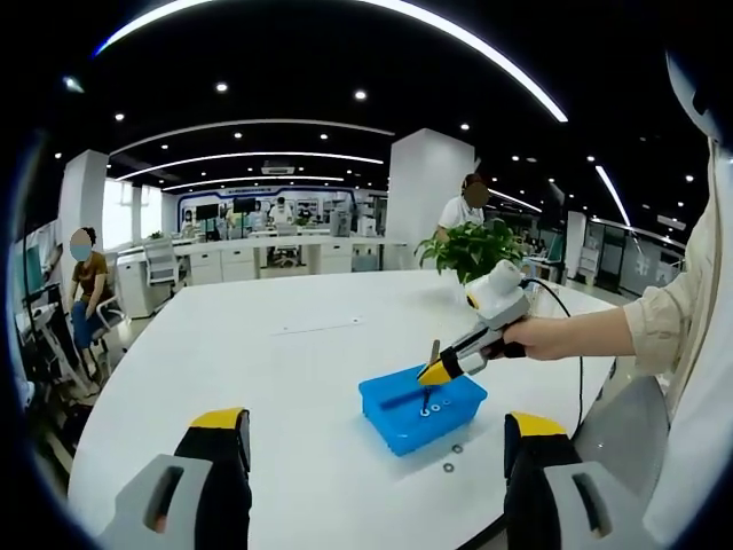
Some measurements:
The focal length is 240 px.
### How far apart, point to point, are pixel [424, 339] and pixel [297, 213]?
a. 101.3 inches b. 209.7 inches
b. 209.7 inches

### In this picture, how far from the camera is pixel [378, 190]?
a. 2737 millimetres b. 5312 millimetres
b. 5312 millimetres

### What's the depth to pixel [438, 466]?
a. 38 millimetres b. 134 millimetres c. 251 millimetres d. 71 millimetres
c. 251 millimetres

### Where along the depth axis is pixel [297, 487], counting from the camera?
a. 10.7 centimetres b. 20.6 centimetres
b. 20.6 centimetres

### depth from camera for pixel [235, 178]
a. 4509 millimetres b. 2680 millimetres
a. 4509 millimetres

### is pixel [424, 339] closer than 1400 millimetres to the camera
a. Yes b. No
a. Yes

